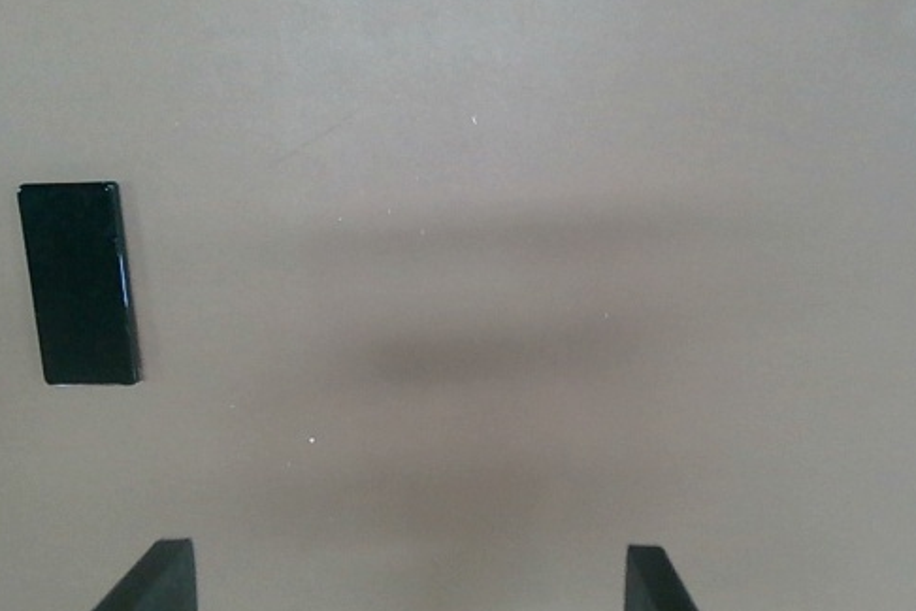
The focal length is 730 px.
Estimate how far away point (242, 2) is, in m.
0.511
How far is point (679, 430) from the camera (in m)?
0.593
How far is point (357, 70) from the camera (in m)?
0.523
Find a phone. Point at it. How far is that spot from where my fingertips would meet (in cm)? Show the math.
Where the fingertips would meet: at (418, 560), depth ≈ 16.4 cm
Phone: at (80, 281), depth ≈ 55.1 cm
Forward = object depth - fingertip depth = 55.1 - 16.4 = 38.7 cm
Right of the fingertips ≈ -28.3 cm
Down from the fingertips ≈ -7.0 cm
Distance = sqrt(forward^2 + right^2 + down^2) = sqrt(38.7^2 + (-28.3)^2 + (-7.0)^2) = 48.5 cm
